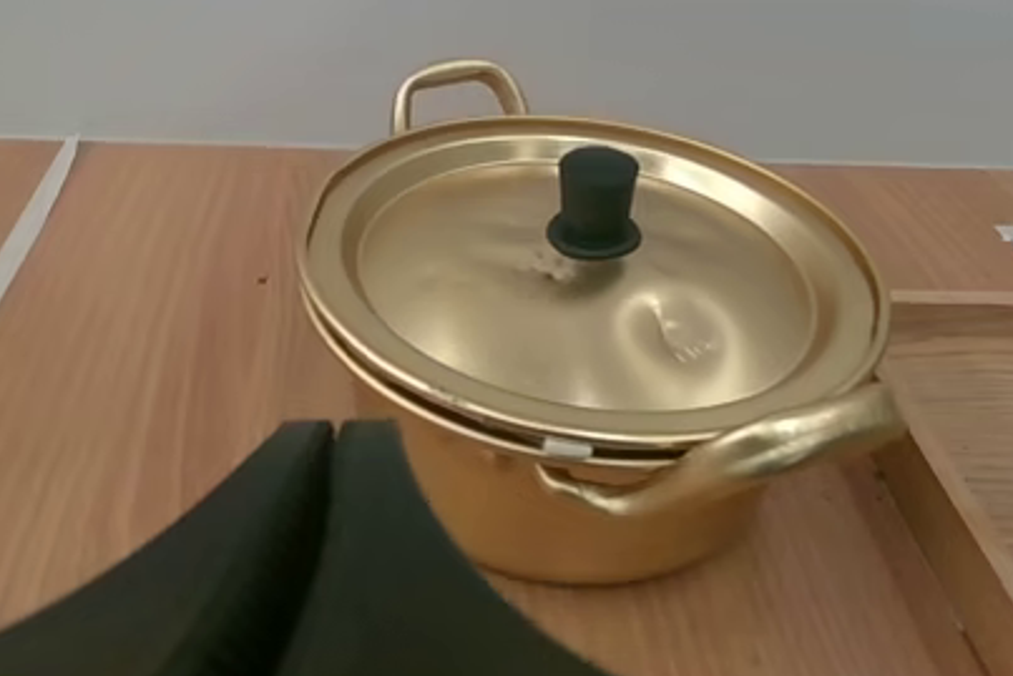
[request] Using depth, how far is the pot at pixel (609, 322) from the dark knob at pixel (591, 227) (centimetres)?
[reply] ~3.2 cm.
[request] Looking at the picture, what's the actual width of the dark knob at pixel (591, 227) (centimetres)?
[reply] ~2.0 cm.
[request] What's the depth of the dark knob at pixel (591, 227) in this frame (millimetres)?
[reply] ~277 mm.
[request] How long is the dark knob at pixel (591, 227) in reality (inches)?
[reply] ~1.3 in.
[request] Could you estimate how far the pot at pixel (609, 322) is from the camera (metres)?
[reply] ~0.257 m.
